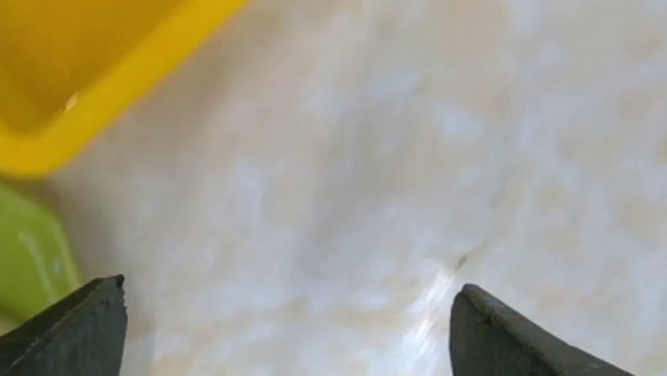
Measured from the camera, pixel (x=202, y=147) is 11 inches away.
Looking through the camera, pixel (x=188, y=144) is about 11 inches away.
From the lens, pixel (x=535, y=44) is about 12 inches away.
